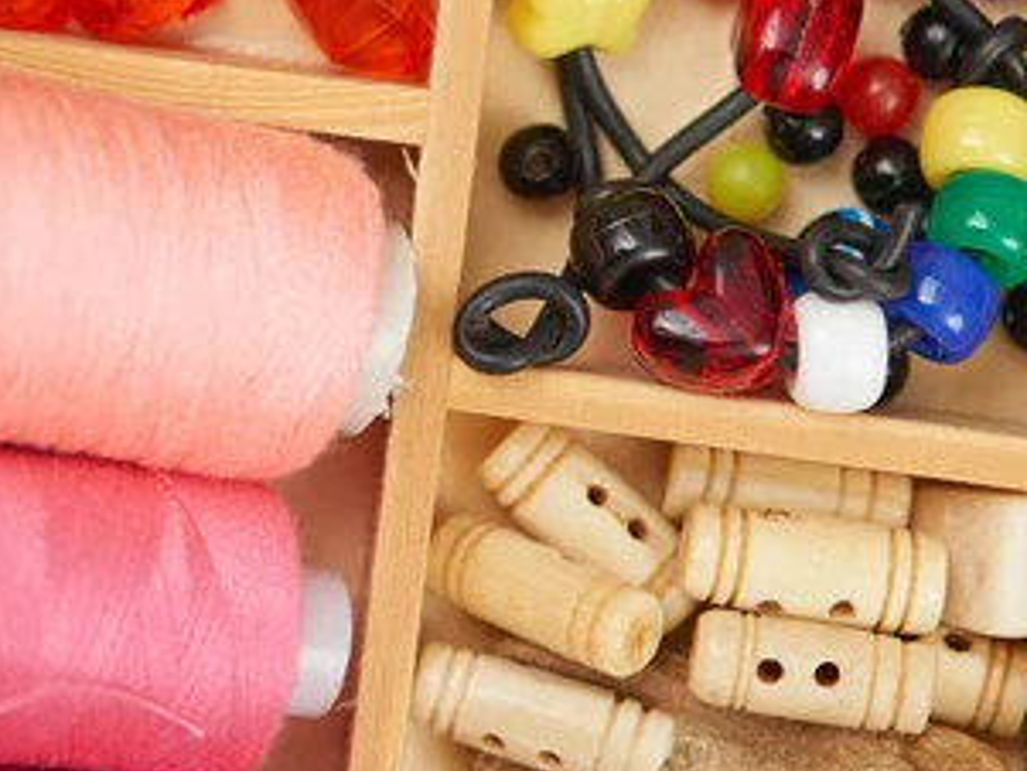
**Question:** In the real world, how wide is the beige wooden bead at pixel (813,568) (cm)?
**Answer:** 1.1 centimeters

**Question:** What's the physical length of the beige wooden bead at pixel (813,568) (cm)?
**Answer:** 2.7 centimeters

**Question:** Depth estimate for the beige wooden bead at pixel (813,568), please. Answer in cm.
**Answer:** 35.8 centimeters

